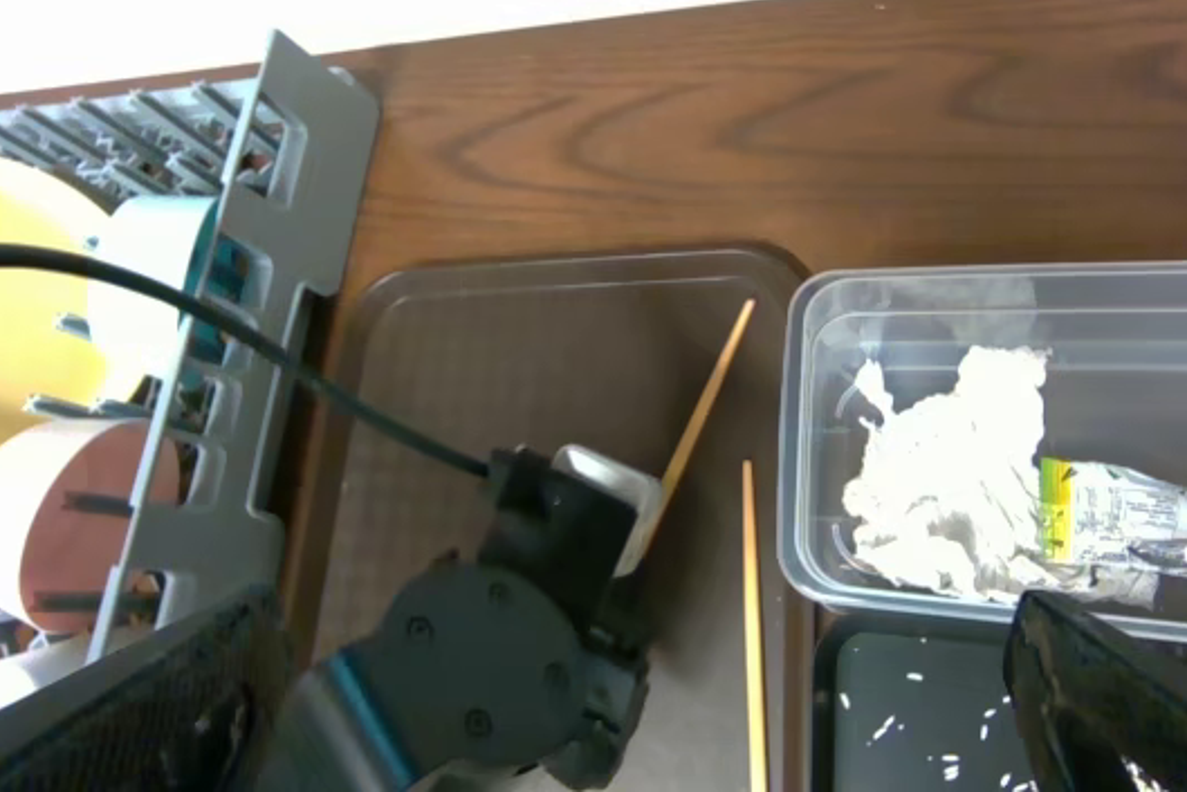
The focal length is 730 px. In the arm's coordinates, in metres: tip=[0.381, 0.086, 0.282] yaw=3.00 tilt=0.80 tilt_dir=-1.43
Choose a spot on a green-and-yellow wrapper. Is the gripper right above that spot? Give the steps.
Green-and-yellow wrapper: pixel (1183, 523)
Where the gripper would land: (802, 640)
Offset right in the image ≈ 0.161 m
Offset up in the image ≈ 0.046 m
Image right, in the arm's axes = (cos(yaw), sin(yaw)) = (cos(3.00), sin(3.00)) = (-0.990, 0.141)
Image up, in the arm's axes = (-sin(yaw), cos(yaw)) = (-0.141, -0.990)
Move = offset right × image right + offset up × image up = 0.161 × (-0.990, 0.141) + 0.046 × (-0.141, -0.990) = (-0.166, -0.023) m
New position = tip + move = (0.381, 0.086) + (-0.166, -0.023) = (0.215, 0.063) m
Distance to move = √((-0.166)² + (-0.023)²) = 0.168 m
Lined up (within 0.02 m)? 0.168 ≥ 0.02, so no
